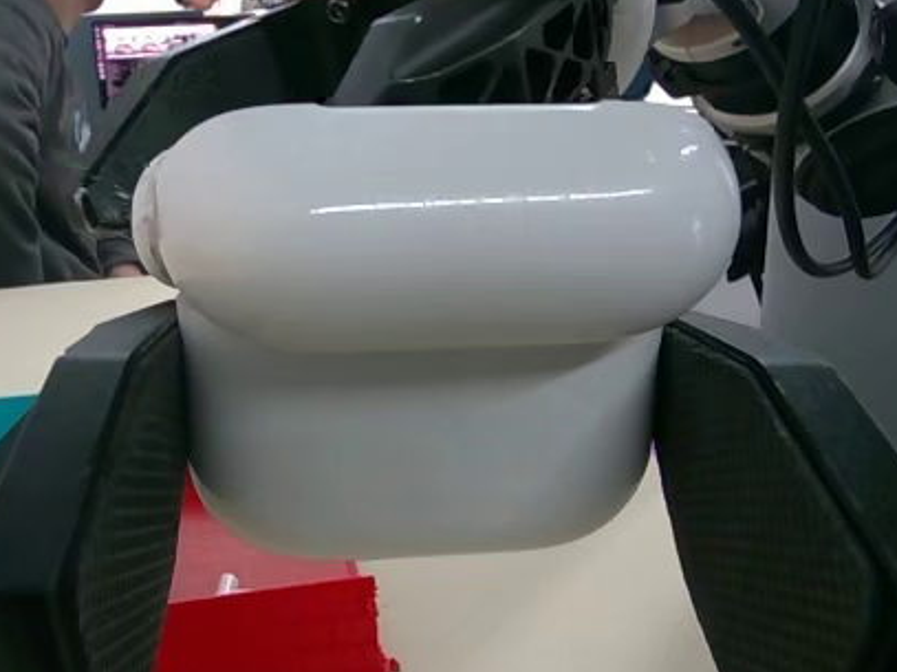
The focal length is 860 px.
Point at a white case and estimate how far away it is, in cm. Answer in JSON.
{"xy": [428, 329], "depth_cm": 7.9}
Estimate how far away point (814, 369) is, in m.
0.074
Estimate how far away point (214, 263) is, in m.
0.076
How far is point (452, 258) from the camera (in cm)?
7.6
